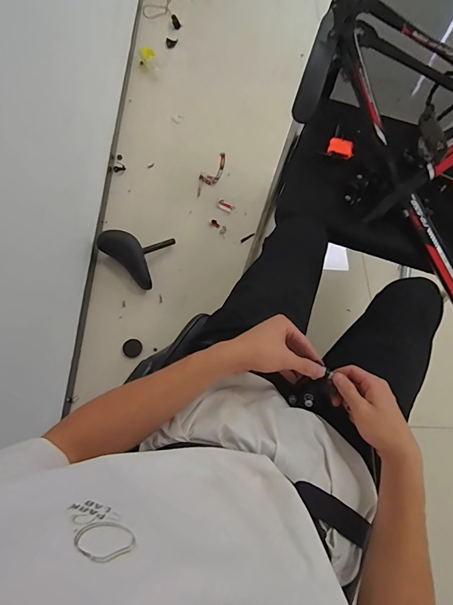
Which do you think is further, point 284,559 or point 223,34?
point 223,34

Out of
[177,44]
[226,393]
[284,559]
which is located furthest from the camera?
[177,44]

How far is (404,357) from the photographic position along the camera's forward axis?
2.060 ft

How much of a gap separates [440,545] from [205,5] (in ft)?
7.996

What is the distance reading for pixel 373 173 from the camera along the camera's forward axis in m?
0.850

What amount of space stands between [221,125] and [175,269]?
28.03 inches

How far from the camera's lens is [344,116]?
36.42 inches

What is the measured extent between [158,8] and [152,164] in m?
0.968

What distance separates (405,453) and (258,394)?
0.624ft

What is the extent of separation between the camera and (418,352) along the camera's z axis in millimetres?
637

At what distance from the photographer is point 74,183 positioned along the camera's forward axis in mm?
1055

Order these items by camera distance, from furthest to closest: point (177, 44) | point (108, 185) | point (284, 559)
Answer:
1. point (177, 44)
2. point (108, 185)
3. point (284, 559)

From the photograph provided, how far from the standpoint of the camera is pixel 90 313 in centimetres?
113.6

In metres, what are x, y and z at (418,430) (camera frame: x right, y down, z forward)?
(0.584, 0.388, 1.136)

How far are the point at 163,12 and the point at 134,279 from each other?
4.777 ft

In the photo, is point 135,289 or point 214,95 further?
point 214,95

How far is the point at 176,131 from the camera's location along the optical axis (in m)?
1.526

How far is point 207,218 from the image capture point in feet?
4.351

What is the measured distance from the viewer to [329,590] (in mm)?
335

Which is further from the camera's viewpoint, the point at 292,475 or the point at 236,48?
the point at 236,48

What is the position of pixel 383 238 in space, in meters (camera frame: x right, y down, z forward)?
(0.337, -0.138, 0.805)

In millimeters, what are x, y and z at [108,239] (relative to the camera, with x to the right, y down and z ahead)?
(-374, -200, 1182)

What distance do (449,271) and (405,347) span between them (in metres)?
0.251
